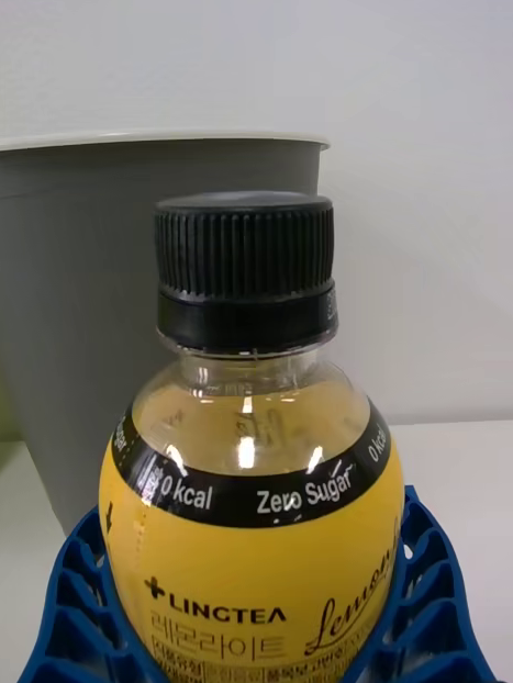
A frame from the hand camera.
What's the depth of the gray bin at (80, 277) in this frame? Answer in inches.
6.3 in
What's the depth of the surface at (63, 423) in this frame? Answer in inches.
7.7 in
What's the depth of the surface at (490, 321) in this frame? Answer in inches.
14.3 in
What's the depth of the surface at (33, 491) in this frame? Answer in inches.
13.0 in
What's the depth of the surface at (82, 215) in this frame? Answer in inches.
5.8 in
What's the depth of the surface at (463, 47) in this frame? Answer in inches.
11.3 in
